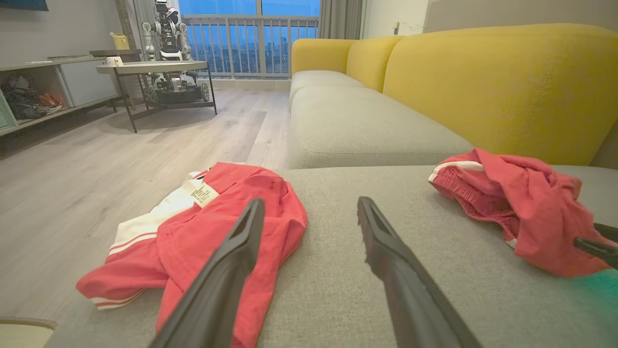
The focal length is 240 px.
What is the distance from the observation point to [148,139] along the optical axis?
62.92 inches

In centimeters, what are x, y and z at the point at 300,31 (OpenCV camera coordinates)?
(-8.9, -183.7, 320.1)

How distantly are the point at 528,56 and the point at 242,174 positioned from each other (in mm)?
738

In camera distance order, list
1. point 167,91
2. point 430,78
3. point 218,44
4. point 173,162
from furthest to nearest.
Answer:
point 218,44, point 167,91, point 173,162, point 430,78

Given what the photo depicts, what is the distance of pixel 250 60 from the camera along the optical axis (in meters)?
3.35

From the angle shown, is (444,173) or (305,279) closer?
(305,279)

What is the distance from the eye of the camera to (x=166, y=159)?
51.91 inches

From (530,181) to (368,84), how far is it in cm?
158.7

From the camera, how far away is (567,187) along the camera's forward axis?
0.763 ft

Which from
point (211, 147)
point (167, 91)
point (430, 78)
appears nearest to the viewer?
point (430, 78)

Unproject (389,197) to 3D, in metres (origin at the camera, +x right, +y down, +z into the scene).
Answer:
(0.128, 0.048, 0.368)

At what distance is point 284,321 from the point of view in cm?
20.6

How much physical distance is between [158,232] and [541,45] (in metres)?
0.87

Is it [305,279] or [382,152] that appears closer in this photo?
[305,279]

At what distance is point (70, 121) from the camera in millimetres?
1966

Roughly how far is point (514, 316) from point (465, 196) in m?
0.15

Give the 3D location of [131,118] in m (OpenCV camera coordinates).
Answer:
(-1.263, -0.345, 1.682)

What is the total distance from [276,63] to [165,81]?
5.003ft

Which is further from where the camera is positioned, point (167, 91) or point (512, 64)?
point (167, 91)

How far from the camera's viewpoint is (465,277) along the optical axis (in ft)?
0.78

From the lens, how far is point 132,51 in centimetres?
221.8

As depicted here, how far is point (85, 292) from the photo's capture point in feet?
0.71

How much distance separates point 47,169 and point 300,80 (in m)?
1.63
